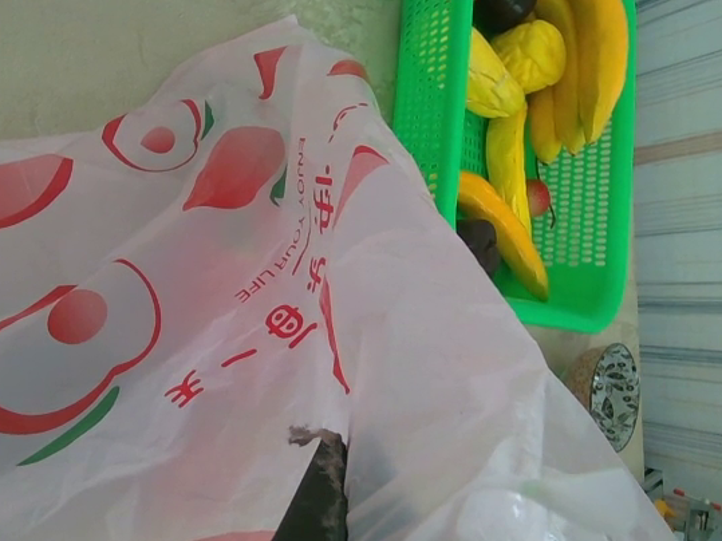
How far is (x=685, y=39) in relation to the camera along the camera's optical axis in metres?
0.748

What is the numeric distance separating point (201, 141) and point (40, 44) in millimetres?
94

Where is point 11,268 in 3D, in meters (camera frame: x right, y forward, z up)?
(-0.174, 0.251, 0.001)

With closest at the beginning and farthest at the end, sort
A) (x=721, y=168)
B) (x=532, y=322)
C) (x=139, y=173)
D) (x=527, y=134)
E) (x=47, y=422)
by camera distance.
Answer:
1. (x=47, y=422)
2. (x=139, y=173)
3. (x=532, y=322)
4. (x=527, y=134)
5. (x=721, y=168)

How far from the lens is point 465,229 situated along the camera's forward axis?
43.0cm

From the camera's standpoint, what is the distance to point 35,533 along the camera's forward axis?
23.0cm

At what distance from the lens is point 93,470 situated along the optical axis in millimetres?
241

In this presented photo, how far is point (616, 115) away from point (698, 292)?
0.372 meters

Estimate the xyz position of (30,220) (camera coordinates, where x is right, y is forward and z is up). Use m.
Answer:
(-0.168, 0.257, 0.026)

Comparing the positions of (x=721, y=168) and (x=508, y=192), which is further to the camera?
(x=721, y=168)

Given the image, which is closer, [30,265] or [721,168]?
[30,265]

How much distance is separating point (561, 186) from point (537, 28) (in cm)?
15.2

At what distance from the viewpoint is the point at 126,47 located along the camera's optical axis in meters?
0.296

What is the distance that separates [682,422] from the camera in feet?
2.518

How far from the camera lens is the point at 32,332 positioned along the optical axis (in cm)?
24.3

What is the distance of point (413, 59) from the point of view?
409mm

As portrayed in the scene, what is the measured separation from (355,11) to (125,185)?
0.789 ft

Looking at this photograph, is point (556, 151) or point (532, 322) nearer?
point (532, 322)

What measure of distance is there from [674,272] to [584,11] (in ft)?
1.485

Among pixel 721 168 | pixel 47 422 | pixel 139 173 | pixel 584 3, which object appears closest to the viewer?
pixel 47 422

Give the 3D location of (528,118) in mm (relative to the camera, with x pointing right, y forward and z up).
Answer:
(167, 529, 151)

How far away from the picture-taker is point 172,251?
0.880 feet

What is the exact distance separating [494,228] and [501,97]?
0.117 metres
